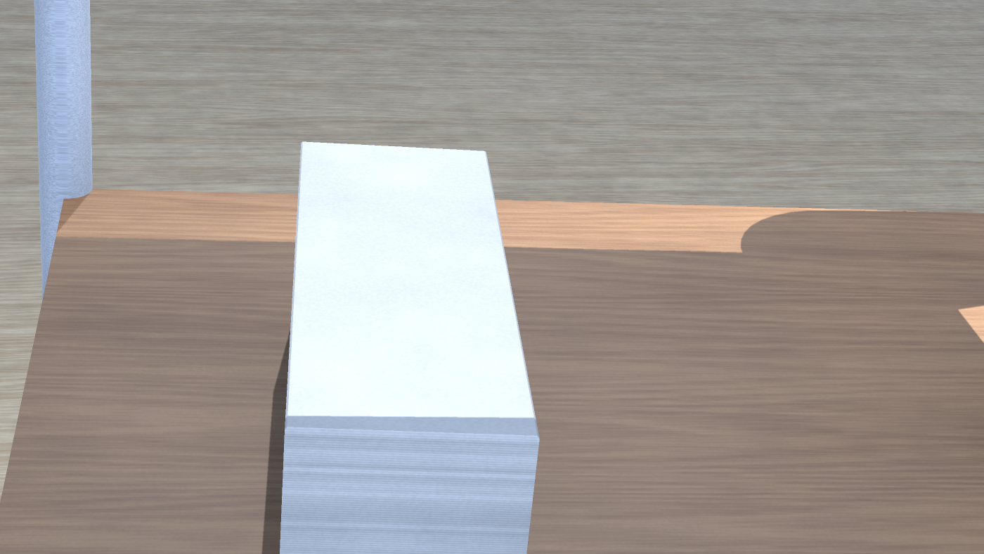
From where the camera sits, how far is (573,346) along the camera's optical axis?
1.513ft

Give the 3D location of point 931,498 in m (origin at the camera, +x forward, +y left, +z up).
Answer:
(0.410, -0.101, -0.051)

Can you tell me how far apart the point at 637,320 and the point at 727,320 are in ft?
0.083

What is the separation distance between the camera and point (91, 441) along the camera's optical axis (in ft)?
1.317

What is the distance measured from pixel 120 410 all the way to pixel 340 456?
0.108 meters

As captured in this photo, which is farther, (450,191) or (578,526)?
(450,191)

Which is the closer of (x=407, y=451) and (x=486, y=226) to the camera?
(x=407, y=451)

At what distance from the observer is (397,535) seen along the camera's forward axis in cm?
33.2

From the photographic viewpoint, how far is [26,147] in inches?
143.29

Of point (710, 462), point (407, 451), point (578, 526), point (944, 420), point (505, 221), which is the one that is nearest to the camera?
point (407, 451)

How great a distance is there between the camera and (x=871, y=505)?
1.329 feet

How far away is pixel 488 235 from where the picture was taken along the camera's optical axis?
40.2 centimetres

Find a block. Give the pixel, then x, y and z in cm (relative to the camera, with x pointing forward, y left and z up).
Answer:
(403,361), at (34.6, 1.7, -1.6)

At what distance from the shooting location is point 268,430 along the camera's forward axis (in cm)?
41.2

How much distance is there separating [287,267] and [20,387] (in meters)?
2.406

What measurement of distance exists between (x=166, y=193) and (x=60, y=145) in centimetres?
3.4

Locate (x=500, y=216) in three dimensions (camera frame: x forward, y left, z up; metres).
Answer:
(0.531, -0.002, 0.018)

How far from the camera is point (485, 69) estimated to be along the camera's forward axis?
169.40 inches
